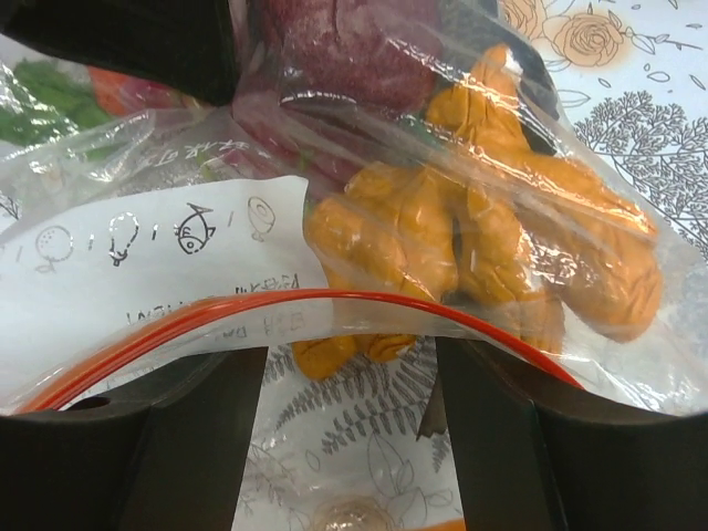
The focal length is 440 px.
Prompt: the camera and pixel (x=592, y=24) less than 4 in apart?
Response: No

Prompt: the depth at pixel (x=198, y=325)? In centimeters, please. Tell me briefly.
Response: Seen from the camera, pixel (x=198, y=325) lies at a depth of 11.1 cm.

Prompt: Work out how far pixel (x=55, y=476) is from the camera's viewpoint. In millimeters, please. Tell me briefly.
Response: Pixel (x=55, y=476) is at a depth of 51 mm.

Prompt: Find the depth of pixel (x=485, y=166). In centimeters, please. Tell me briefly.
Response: Seen from the camera, pixel (x=485, y=166) lies at a depth of 13.1 cm.

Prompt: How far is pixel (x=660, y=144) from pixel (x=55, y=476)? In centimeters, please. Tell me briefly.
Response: The distance of pixel (x=660, y=144) from pixel (x=55, y=476) is about 22.2 cm.

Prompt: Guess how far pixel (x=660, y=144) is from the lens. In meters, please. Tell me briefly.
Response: From where the picture was taken, pixel (x=660, y=144) is about 0.180 m away.

